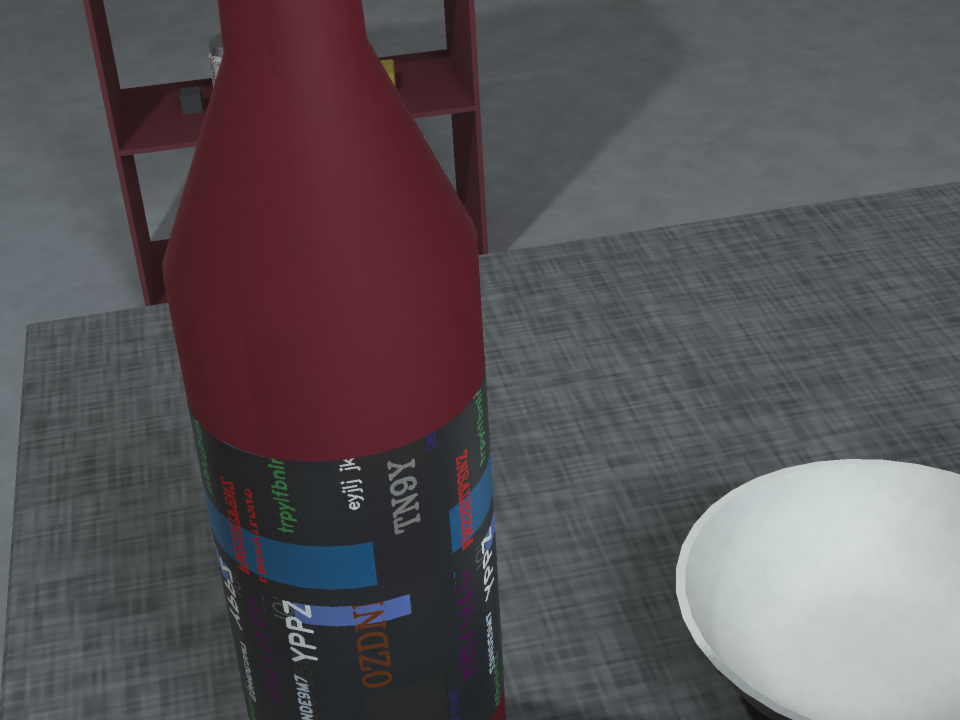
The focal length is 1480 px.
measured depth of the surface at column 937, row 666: 48.0 cm
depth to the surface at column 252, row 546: 36.9 cm
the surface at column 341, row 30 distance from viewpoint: 31.7 cm
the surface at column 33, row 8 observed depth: 330.9 cm
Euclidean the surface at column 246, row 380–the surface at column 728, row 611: 22.1 cm
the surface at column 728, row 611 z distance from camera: 49.2 cm
